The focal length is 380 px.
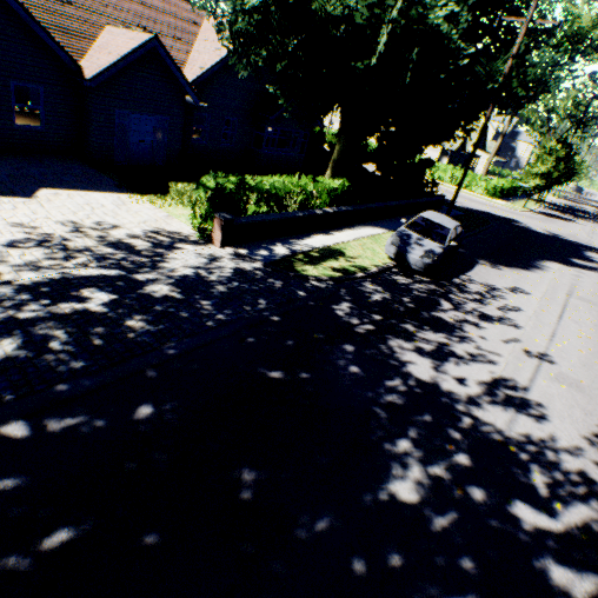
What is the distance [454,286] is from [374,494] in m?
9.38

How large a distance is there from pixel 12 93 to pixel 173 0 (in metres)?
12.0

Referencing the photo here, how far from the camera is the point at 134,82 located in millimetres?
15400

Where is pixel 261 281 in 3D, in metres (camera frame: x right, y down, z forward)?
(-0.96, -0.47, 9.74)

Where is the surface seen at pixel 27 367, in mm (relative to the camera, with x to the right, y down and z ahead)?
(-3966, 989, 5626)

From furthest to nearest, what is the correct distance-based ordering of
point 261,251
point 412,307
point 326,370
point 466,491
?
point 261,251
point 412,307
point 326,370
point 466,491

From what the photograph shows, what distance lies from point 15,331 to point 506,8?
22.2 meters

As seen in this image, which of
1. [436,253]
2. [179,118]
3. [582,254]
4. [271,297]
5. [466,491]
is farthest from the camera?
[582,254]

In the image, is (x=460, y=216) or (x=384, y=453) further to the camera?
(x=460, y=216)

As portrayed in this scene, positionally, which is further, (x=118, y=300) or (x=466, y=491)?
(x=118, y=300)

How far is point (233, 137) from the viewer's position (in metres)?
22.0

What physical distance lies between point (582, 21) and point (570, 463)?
1580 inches

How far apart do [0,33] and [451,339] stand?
1761cm

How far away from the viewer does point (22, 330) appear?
624 centimetres

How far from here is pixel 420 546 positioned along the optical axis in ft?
15.6

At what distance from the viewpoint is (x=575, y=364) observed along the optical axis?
32.5 ft

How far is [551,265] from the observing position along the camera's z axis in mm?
18770

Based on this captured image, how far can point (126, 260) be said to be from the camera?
915cm

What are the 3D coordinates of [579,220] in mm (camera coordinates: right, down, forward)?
(29652, -8350, 38985)

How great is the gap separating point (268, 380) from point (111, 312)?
3272mm

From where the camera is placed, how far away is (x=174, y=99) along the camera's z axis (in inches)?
670

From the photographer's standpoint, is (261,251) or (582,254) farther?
(582,254)

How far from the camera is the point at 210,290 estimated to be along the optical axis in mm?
8755
